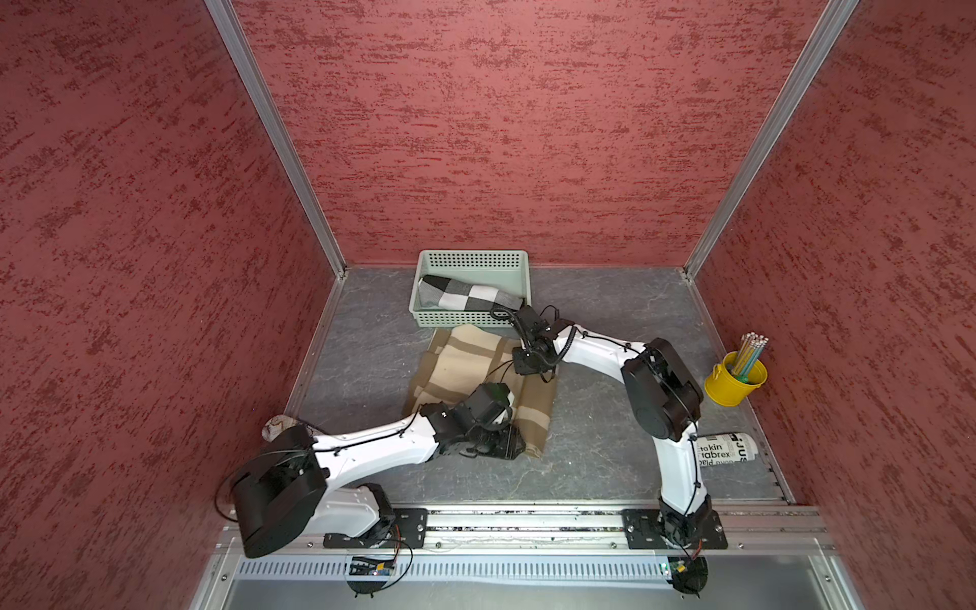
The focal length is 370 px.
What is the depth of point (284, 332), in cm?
95.5
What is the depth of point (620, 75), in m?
0.807
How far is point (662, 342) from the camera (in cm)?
57.4
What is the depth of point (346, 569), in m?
0.718
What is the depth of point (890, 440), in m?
0.633
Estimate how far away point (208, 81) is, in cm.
70.7
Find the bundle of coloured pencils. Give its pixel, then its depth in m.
(753, 343), 0.841 m
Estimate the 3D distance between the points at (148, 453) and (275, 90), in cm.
77.1
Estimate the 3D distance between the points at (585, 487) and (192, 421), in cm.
78.9
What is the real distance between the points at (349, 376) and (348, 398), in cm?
6.0
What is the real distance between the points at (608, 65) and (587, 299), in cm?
62.0
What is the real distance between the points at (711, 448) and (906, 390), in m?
0.350
